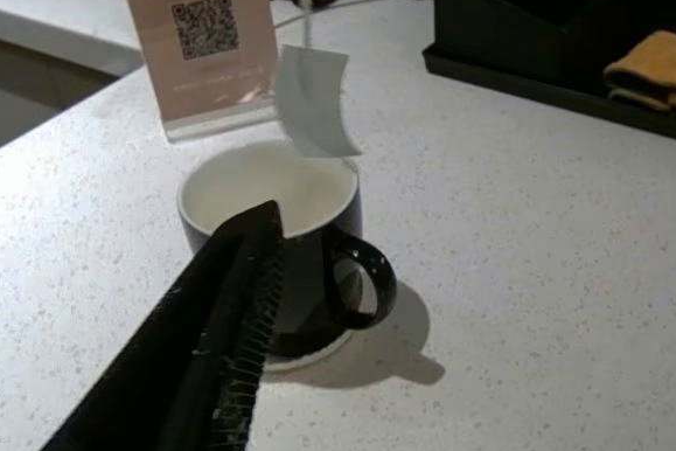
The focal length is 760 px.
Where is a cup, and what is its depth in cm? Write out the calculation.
Position in the image: (253, 174)
Endpoints: (237, 147), (348, 331)
Size in pixels = √((348 - 237)² + (331 - 147)²) = 215 px
Real size ≈ 11.6 cm
Distance from the camera = focal length × real size / size in pixels = 760 × 11.6 / 215 = 41.0 cm
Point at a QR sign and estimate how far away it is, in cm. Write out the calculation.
Position in the image: (202, 16)
Endpoints: (178, 33), (235, 22)
Size in pixels = √((235 - 178)² + (33 - 22)²) = 58 px
Real size ≈ 4.2 cm
Distance from the camera = focal length × real size / size in pixels = 760 × 4.2 / 58 = 55.0 cm
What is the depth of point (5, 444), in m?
0.380
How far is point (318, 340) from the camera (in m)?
0.416
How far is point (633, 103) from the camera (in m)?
0.594
